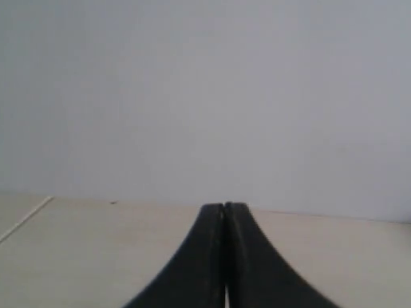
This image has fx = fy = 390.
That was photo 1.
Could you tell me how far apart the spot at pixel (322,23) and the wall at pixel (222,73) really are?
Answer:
Roughly 15.2 cm
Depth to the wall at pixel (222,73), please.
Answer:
Roughly 55.6 cm
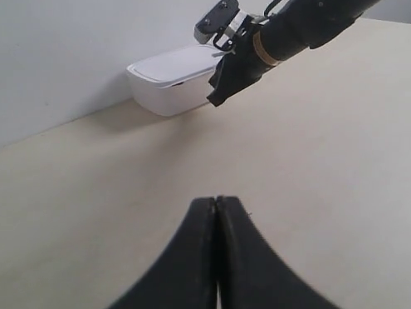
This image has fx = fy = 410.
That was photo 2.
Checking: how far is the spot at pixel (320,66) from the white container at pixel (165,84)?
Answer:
Roughly 28.4 cm
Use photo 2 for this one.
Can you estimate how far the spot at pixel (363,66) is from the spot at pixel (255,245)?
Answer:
Roughly 64.8 cm
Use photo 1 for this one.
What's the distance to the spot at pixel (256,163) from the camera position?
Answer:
Roughly 60.8 cm
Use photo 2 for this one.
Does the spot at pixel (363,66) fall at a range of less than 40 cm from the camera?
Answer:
No
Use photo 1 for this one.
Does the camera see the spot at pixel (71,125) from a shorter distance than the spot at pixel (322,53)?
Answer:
No
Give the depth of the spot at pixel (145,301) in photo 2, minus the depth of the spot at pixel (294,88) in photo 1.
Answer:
-48.2 cm
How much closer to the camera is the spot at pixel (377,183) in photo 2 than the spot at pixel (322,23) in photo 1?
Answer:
9.7 cm
